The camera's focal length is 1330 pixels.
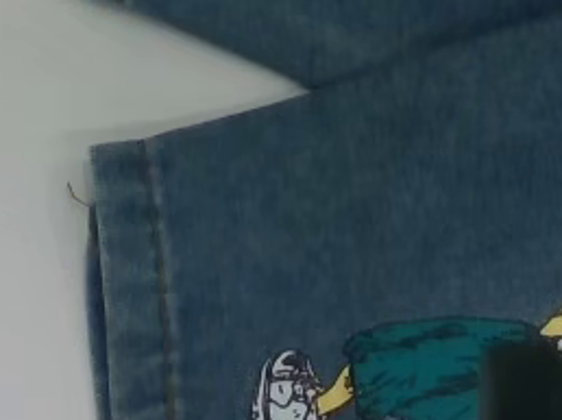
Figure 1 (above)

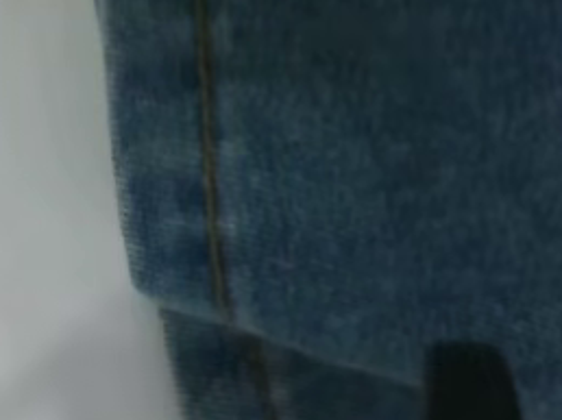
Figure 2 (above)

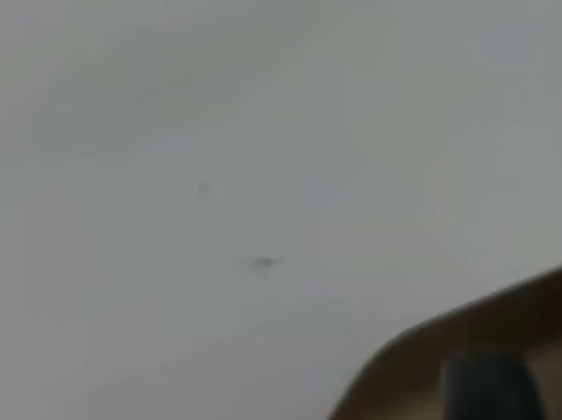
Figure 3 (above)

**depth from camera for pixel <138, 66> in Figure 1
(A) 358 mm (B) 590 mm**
(A)

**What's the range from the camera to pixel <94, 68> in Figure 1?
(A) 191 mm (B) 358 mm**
(B)

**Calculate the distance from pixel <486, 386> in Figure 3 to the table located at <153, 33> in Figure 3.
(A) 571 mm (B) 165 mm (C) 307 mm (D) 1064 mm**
(C)

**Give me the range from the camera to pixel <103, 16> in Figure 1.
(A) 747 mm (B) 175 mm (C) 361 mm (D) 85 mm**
(C)

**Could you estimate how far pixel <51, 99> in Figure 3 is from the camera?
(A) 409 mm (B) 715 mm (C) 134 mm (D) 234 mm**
(A)

